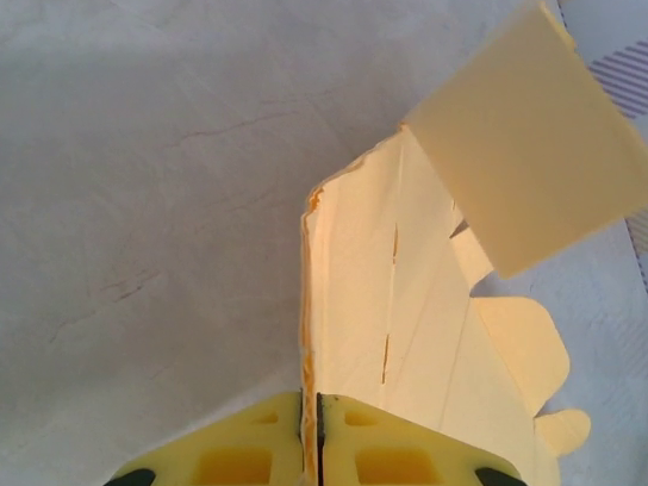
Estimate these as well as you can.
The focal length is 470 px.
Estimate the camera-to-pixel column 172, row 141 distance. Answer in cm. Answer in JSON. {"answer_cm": 17.0}
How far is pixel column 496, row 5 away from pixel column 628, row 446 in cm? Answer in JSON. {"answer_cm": 41.6}
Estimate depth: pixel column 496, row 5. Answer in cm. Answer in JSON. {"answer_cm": 42.6}
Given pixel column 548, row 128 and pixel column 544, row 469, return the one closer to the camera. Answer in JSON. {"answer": "pixel column 548, row 128"}
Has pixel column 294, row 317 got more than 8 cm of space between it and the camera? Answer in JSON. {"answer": true}
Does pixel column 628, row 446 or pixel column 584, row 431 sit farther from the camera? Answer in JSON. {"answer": "pixel column 628, row 446"}
